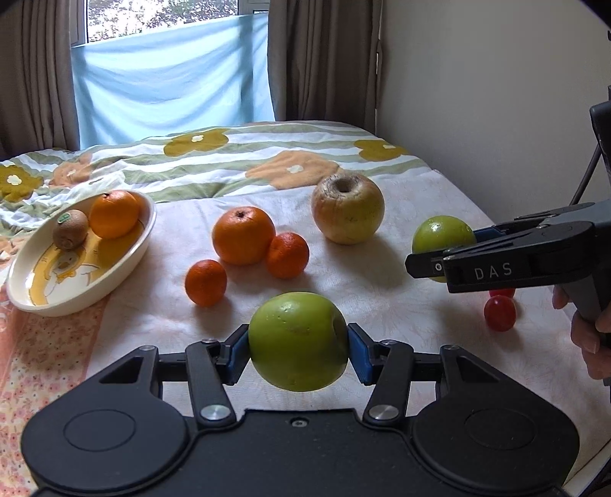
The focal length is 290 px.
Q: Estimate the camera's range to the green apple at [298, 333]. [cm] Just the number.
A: 11.9
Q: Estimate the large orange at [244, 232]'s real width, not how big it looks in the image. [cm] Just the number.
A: 5.2
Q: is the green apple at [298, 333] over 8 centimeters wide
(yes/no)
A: no
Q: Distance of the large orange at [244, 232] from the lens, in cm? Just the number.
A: 24.0
